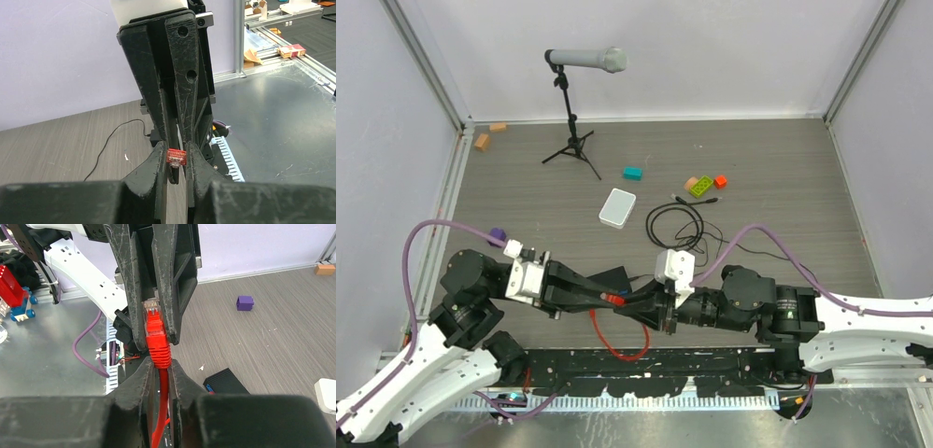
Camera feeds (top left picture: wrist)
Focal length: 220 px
Q1. how far is the plug at [176, 156] away from the gripper tips
Measure in inches. Just the number.
A1. 0.3

